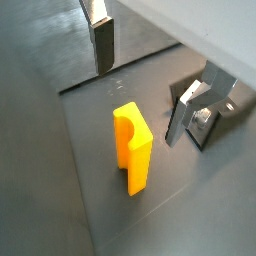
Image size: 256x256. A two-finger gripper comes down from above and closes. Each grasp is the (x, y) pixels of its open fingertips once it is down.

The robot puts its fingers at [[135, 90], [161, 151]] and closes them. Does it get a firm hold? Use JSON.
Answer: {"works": false, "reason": "slips"}

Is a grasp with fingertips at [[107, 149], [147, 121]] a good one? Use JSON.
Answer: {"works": true}

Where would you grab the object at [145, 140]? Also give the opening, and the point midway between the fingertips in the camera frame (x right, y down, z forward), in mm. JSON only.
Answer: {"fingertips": [[107, 122], [163, 159]], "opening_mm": 84, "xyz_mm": [12, 10, 205]}

